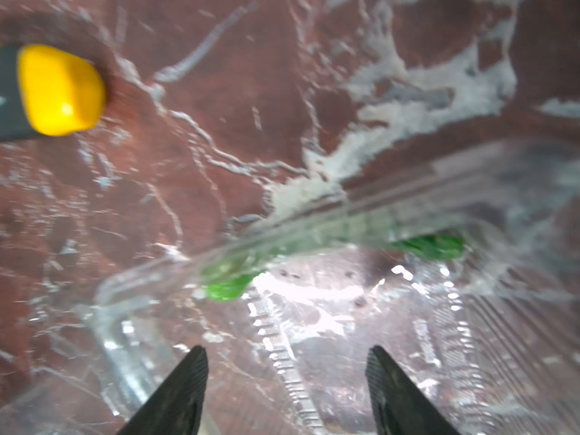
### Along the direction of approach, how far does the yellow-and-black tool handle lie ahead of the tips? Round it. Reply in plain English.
To be level with the yellow-and-black tool handle, the gripper must still advance 0.05 metres.

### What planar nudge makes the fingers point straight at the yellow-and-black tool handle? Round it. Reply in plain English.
The horizontal and vertical correction to target the yellow-and-black tool handle is 0.11 metres left and 0.09 metres up.

